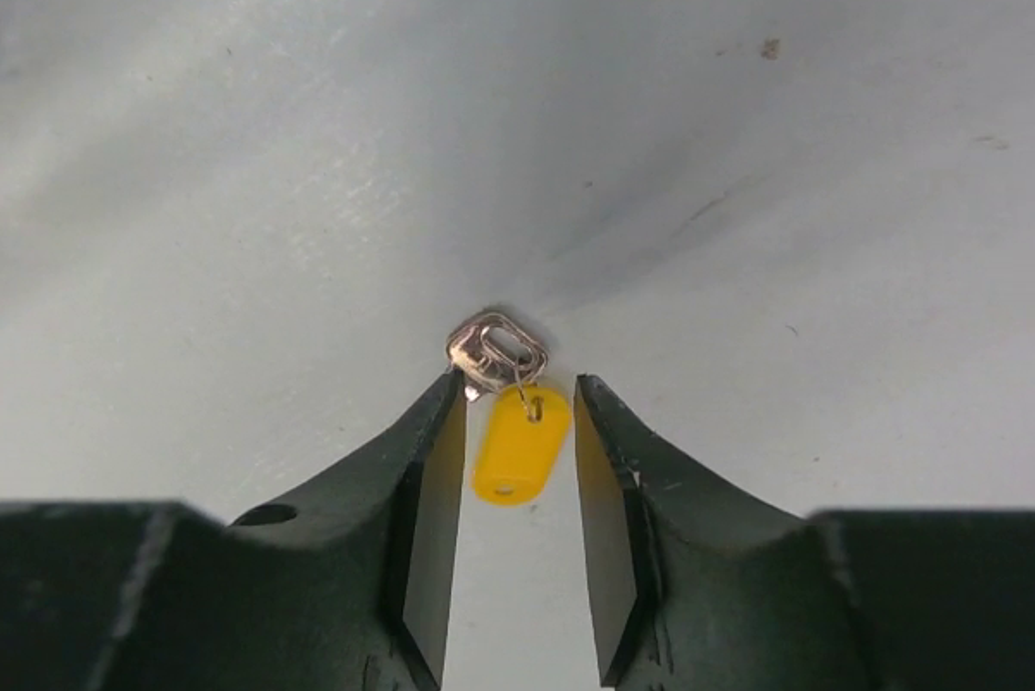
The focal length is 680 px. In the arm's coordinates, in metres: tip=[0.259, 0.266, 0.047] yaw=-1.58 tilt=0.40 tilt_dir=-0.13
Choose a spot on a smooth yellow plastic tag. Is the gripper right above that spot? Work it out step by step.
Smooth yellow plastic tag: pixel (519, 452)
Spot straight below the gripper: (514, 327)
Offset right in the picture ≈ 0.000 m
Offset up in the picture ≈ -0.042 m
Picture right, in the arm's axes = (cos(yaw), sin(yaw)) = (cos(-1.58), sin(-1.58)) = (-0.009, -1.000)
Picture up, in the arm's axes = (-sin(yaw), cos(yaw)) = (1.000, -0.009)
Move = offset right × picture right + offset up × picture up = 0.000 × (-0.009, -1.000) + (-0.042) × (1.000, -0.009) = (-0.042, 0.000) m
Target = tip + move = (0.259, 0.266) + (-0.042, 0.000) = (0.217, 0.266) m
Distance to move = √((-0.042)² + 0.000²) = 0.042 m
Lined up (within 0.02 m)? 0.042 ≥ 0.02, so no
